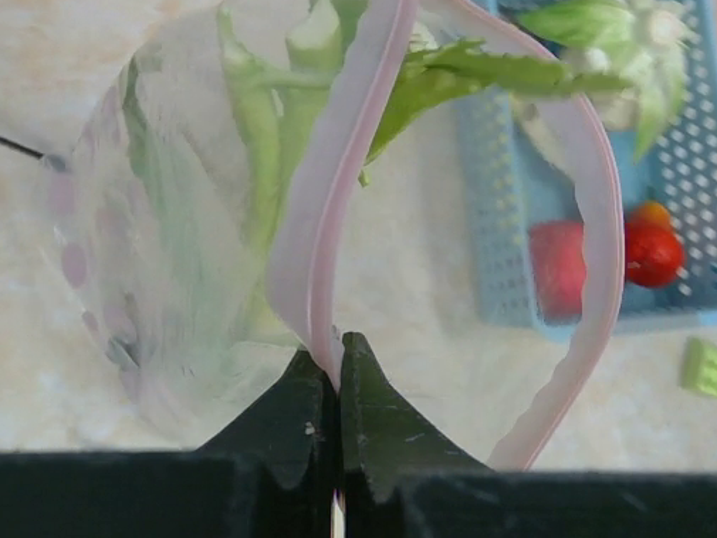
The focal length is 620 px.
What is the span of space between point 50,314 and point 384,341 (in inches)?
9.44

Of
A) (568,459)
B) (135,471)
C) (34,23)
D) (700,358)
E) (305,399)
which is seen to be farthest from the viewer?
(700,358)

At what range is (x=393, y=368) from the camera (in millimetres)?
477

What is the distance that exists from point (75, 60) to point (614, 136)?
44.3 cm

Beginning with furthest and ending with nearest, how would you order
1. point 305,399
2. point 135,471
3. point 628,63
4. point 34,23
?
point 628,63 → point 34,23 → point 305,399 → point 135,471

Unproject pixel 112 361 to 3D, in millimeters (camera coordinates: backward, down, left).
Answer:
(-406, 62, 166)

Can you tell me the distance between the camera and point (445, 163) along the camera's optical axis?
0.514m

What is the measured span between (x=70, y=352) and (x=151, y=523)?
0.419 metres

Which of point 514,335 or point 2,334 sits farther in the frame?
point 514,335

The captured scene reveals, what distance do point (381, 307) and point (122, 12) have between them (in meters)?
0.294

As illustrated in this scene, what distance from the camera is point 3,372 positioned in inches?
15.40

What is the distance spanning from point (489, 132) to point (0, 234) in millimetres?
353

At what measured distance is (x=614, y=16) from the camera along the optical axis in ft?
1.569

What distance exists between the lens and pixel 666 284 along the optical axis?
0.551 meters

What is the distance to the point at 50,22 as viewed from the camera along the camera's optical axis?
1.402 ft

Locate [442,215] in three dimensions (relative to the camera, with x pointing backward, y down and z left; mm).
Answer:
(-507, -44, -68)

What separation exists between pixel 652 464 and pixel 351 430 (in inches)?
21.28

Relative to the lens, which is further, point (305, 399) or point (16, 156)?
point (16, 156)

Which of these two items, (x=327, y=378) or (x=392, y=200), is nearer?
(x=327, y=378)

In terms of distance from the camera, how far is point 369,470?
0.239ft

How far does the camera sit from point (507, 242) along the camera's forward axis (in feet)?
1.467

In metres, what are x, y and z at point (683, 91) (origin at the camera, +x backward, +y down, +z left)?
(-0.500, -0.143, -0.261)

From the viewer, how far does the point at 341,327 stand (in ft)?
1.537
